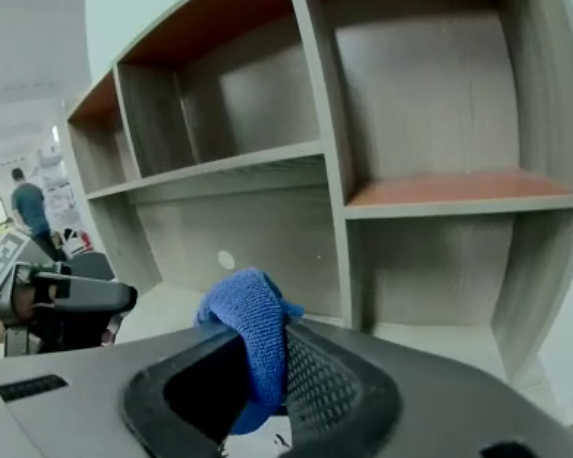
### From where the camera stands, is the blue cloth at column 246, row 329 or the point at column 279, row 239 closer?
The blue cloth at column 246, row 329.

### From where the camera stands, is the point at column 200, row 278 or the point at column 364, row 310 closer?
The point at column 364, row 310.

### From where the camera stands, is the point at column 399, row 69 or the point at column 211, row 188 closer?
The point at column 399, row 69.

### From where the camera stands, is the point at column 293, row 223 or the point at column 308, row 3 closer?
The point at column 308, row 3.

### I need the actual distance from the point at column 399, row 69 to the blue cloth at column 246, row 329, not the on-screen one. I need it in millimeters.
344 millimetres.

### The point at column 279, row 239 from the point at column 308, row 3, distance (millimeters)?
364 millimetres.

